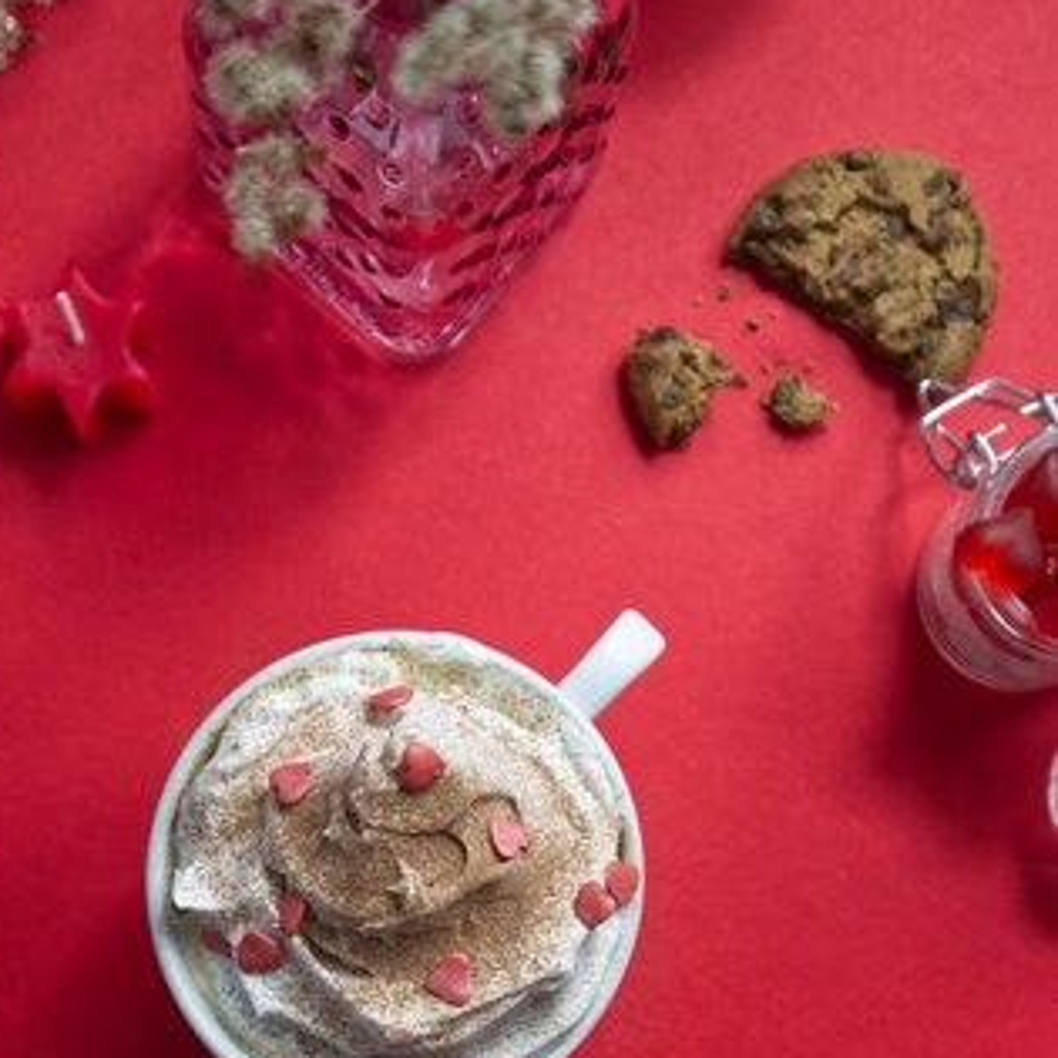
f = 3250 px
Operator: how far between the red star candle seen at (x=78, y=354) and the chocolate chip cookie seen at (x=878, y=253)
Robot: 0.172 metres
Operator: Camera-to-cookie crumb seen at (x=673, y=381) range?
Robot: 0.692 metres
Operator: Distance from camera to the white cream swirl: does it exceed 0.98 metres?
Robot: No
